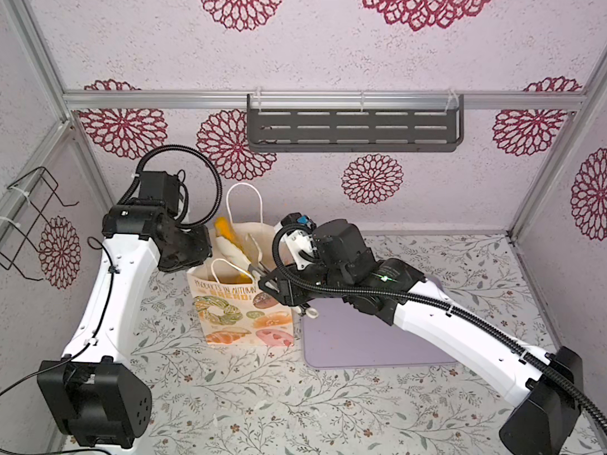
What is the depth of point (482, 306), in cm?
108.4
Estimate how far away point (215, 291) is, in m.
0.810
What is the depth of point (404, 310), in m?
0.536
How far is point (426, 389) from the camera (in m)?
0.933
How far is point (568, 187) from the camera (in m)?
1.059
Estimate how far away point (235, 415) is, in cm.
89.9
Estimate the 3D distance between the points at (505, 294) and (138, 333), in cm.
95.3
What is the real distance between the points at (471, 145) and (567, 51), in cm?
26.8
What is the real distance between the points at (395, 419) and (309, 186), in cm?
64.3
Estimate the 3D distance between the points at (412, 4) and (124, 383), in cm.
85.0
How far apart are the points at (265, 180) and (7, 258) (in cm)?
63.0
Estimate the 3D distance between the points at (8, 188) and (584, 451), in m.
1.252
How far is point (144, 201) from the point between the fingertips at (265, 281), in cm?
24.7
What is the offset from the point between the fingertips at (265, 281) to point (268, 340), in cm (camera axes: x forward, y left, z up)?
23.6, 1.3, -14.6
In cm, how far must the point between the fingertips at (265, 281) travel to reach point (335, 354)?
32.1
